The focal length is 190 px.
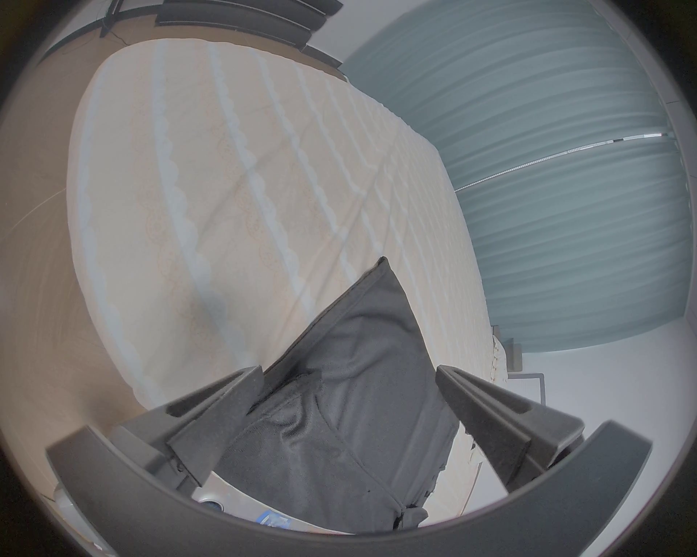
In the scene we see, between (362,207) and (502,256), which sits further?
(502,256)

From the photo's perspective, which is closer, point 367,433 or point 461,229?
point 367,433

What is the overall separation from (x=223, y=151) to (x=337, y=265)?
171 millimetres

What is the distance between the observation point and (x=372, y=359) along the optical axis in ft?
0.743

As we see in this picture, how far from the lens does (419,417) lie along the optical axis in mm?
292

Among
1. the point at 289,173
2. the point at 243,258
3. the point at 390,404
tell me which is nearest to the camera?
the point at 243,258

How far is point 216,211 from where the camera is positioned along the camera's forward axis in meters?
0.131

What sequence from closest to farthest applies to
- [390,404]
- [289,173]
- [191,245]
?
1. [191,245]
2. [289,173]
3. [390,404]

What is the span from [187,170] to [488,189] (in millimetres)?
1717

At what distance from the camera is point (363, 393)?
0.679 feet

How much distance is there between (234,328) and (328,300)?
0.326ft

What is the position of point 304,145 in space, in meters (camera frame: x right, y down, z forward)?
(-0.057, -0.178, 0.216)

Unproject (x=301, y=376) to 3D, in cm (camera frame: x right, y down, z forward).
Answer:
(-4.1, 9.0, 15.8)

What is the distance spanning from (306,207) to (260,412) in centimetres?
20.4

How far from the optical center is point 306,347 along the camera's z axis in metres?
0.167

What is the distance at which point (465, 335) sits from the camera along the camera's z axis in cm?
59.8

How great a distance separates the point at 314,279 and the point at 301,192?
9.9cm

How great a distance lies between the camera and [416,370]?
0.983 ft

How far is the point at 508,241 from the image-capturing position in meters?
1.219

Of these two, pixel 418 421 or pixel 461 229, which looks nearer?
pixel 418 421

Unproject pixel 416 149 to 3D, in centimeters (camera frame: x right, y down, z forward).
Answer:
(26.7, -49.4, 61.2)

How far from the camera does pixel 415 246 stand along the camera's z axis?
1.281 ft

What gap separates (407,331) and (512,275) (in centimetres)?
166.0
